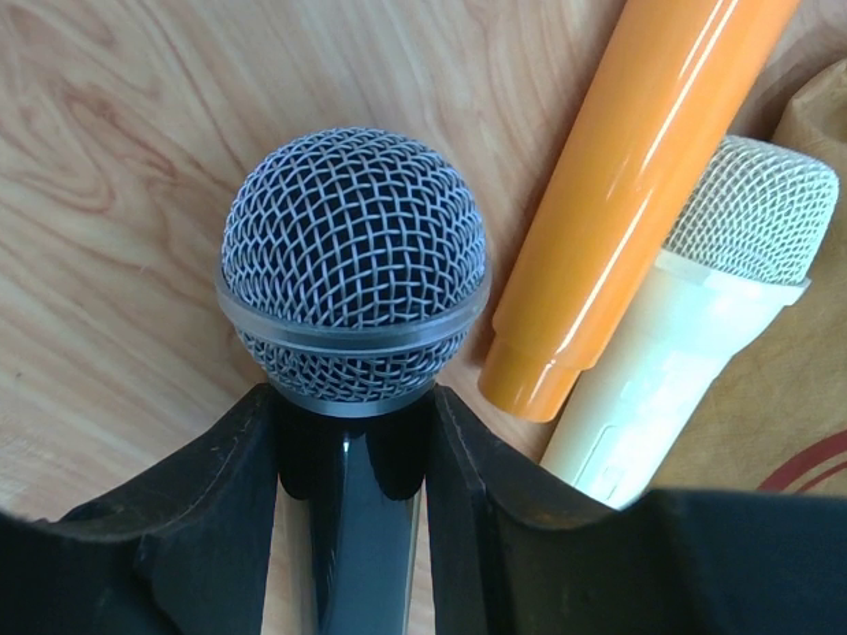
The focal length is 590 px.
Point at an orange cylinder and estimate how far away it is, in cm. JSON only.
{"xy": [690, 44], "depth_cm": 12.6}
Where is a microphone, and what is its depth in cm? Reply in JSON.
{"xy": [727, 274], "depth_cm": 14.8}
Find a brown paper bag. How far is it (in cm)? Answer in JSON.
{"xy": [812, 422], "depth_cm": 16.7}
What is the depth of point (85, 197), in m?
0.110
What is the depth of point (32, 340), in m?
0.119
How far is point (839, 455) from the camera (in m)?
0.163
